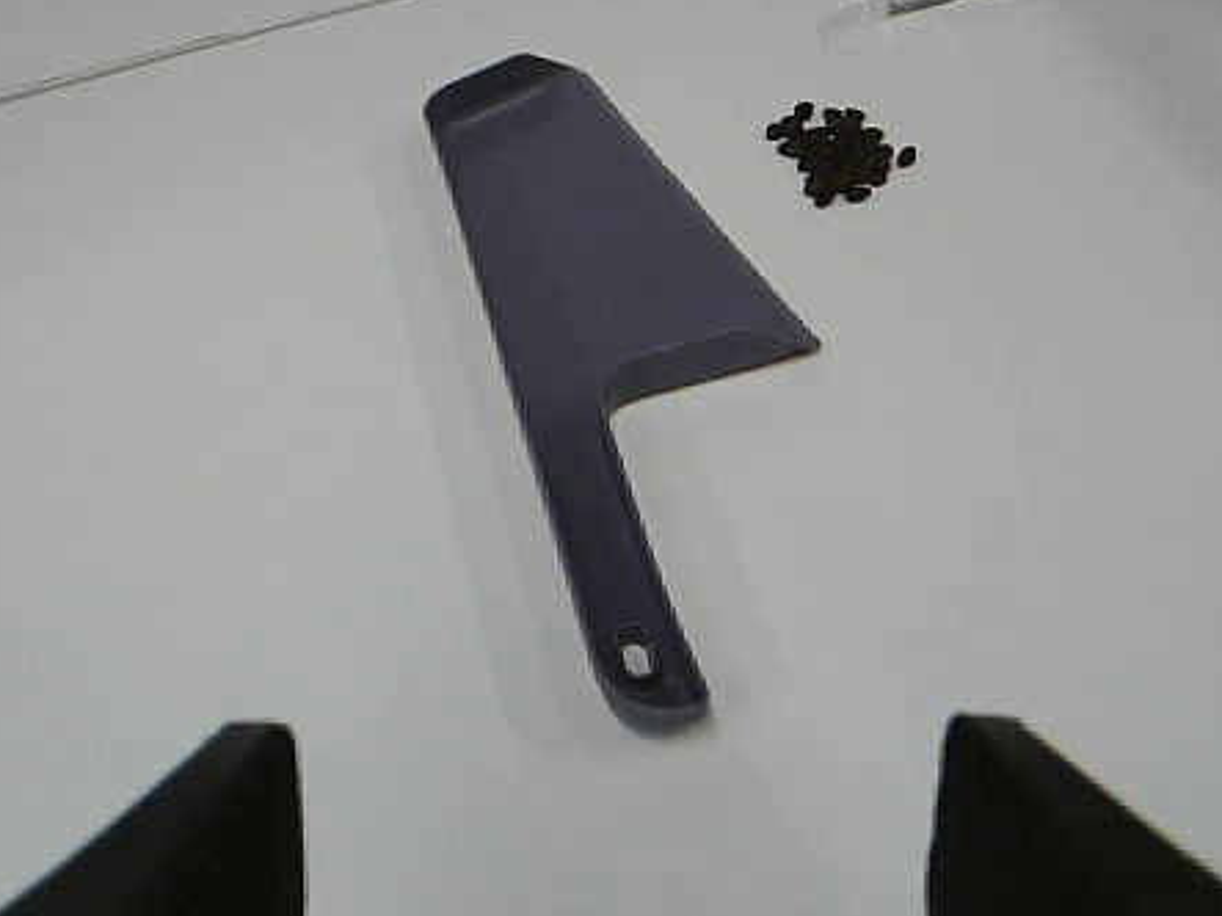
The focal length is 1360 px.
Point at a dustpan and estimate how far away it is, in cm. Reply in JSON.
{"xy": [605, 302], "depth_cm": 53.7}
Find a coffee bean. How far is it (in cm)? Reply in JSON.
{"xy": [839, 158], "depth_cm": 58.8}
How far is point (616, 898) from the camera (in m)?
0.379
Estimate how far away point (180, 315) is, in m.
0.560
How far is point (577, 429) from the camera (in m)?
0.493
